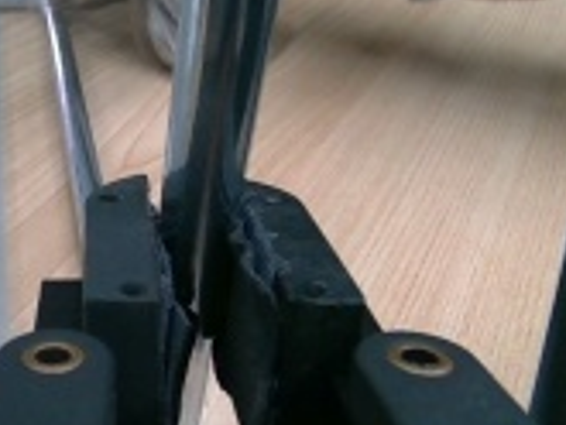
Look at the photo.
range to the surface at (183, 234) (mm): 94
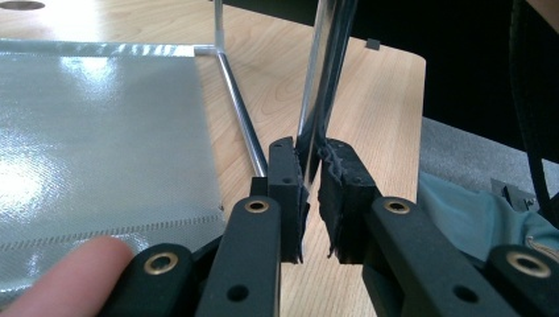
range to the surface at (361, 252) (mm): 82
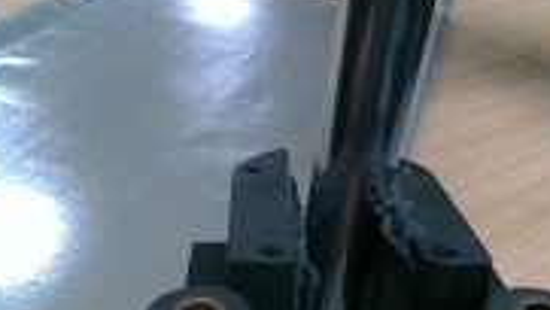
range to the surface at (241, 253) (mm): 81
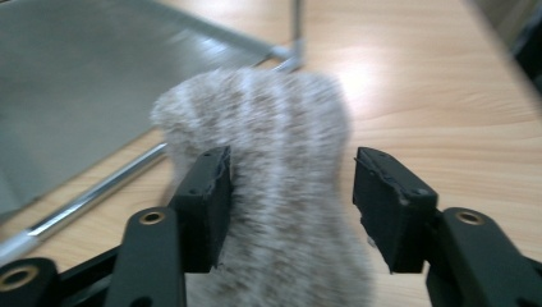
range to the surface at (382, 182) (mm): 79
